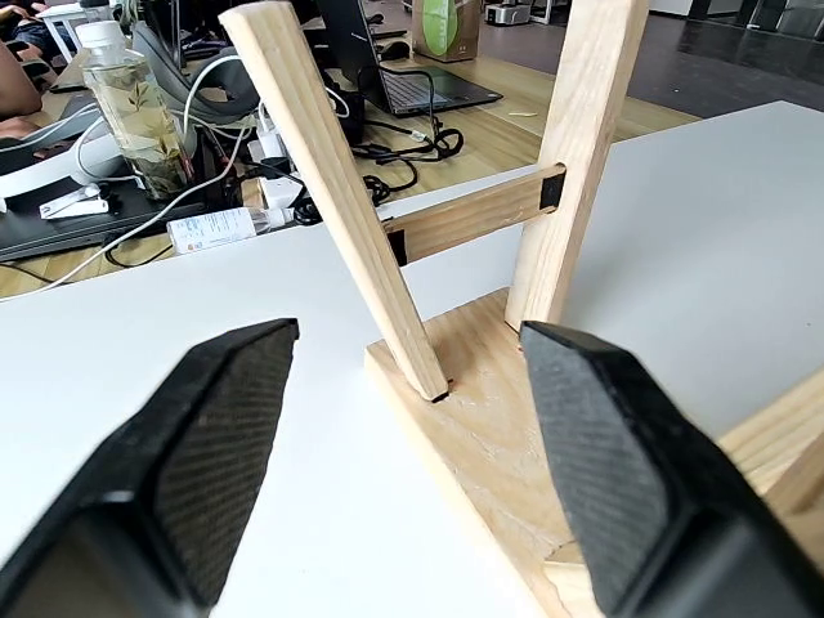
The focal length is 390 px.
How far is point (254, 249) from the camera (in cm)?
44.2
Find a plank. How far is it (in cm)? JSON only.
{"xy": [605, 31], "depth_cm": 17.1}
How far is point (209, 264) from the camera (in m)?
0.424
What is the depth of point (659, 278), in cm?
38.7
